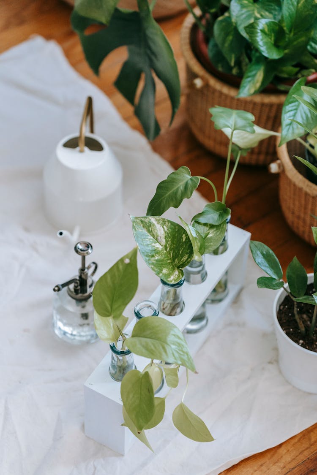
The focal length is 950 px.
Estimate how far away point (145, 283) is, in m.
1.277
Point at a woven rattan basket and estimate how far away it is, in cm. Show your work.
Location: (226, 99)
Endpoints: (180, 33), (273, 159)
Apparent size = √((273 - 180)² + (159 - 33)²) = 157 px
Physical size ≈ 22.6 cm
Distance from the camera = focal length × physical size / apparent size = 950 × 22.6 / 157 = 136.8 cm
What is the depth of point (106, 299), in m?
0.961
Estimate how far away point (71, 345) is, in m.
1.207
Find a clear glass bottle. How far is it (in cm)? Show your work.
Location: (76, 302)
Endpoints: (71, 342), (83, 240)
Apparent size = √((83 - 71)² + (342 - 240)²) = 103 px
Physical size ≈ 12.9 cm
Distance from the camera = focal length × physical size / apparent size = 950 × 12.9 / 103 = 119.0 cm
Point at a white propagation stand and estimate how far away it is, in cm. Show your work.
Location: (192, 298)
Endpoints: (88, 435), (249, 234)
Apparent size = √((249 - 88)² + (435 - 234)²) = 258 px
Physical size ≈ 30.2 cm
Distance from the camera = focal length × physical size / apparent size = 950 × 30.2 / 258 = 111.2 cm
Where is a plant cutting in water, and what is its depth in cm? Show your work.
Location: (145, 346)
Endpoints: (111, 267), (194, 440)
Apparent size = √((194 - 111)² + (440 - 267)²) = 192 px
Physical size ≈ 19.3 cm
Distance from the camera = focal length × physical size / apparent size = 950 × 19.3 / 192 = 95.5 cm
